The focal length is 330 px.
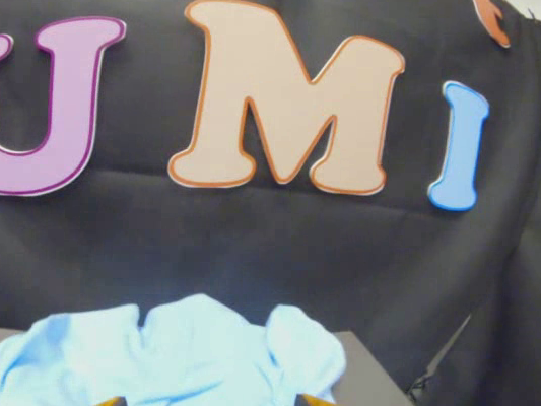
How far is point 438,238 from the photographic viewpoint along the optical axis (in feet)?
2.015

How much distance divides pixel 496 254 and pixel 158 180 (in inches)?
31.66

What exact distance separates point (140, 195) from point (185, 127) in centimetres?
12.1

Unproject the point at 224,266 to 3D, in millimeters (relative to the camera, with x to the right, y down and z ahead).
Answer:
(-69, 111, 498)

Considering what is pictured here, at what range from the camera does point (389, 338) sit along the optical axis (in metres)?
0.667

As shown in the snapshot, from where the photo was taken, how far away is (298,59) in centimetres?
42.1

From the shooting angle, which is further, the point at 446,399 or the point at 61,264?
the point at 446,399

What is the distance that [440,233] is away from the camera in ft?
2.009

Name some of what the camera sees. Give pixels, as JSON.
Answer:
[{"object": "light blue shirt", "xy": [180, 395]}]

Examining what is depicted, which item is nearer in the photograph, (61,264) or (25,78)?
(25,78)

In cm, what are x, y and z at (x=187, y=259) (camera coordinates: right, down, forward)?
(-12.3, 9.5, 47.7)

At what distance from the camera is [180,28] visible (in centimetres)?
36.5

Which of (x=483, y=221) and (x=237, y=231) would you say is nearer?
(x=237, y=231)

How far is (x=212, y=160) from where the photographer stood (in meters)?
0.435

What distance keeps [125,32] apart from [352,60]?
1.025 ft

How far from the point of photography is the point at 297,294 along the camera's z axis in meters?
0.552

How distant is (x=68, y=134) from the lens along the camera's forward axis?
369mm

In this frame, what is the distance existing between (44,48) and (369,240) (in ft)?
1.980
